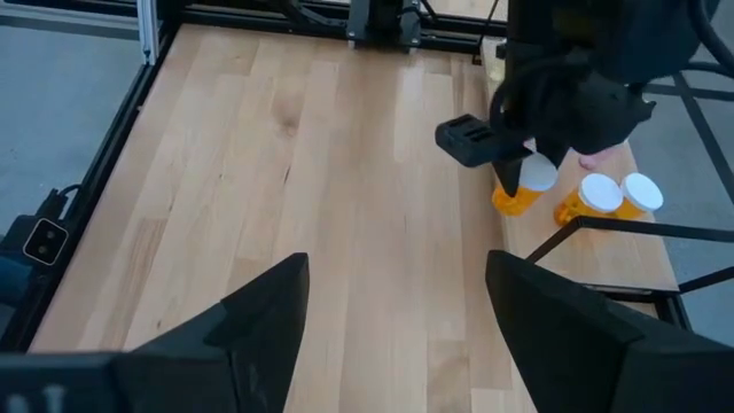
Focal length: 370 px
In a left-right flipped copy of this image, is the bottle at column 539, row 172 to the left or right of the gripper? left
Which way should the wrist camera pan, right or left, to bring the white cap at column 640, row 191 to the middle of the image? right
